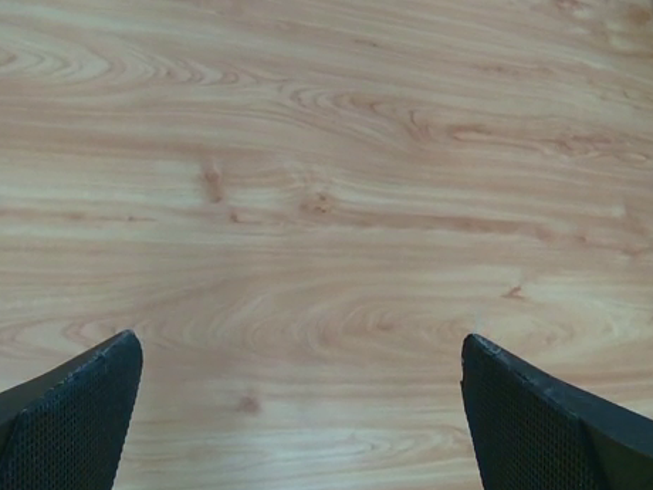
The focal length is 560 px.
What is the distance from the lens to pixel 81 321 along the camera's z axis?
1.191 feet

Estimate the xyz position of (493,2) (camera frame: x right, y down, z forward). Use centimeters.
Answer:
(18.0, -26.3, 61.6)

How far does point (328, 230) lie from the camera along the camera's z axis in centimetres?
45.4

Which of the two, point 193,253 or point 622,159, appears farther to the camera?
point 622,159

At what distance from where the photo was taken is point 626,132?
2.071ft

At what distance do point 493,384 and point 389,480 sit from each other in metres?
0.320

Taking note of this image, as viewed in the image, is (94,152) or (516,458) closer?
(516,458)

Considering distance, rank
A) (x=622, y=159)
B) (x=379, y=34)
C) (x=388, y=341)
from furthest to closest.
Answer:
(x=622, y=159)
(x=379, y=34)
(x=388, y=341)

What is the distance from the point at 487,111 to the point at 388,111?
0.374ft

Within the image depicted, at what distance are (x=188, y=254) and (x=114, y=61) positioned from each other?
16.5 centimetres

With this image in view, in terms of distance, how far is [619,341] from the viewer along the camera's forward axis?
534 millimetres

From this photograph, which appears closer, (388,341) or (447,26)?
(388,341)

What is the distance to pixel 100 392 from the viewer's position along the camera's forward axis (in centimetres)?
11.5

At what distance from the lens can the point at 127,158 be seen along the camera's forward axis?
410mm

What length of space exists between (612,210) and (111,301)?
49.7cm

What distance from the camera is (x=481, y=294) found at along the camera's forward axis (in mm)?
491

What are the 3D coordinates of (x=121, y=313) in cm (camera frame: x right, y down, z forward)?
(-14.2, 4.7, 37.4)

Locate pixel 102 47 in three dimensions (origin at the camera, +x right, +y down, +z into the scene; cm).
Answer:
(-17.5, -15.4, 43.0)

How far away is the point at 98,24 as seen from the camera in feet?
1.426

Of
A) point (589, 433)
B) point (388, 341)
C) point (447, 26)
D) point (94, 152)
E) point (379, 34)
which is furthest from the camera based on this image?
point (447, 26)

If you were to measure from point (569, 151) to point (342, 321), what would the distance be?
1.071 feet

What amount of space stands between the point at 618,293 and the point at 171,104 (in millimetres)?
454

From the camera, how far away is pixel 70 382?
10.1 cm
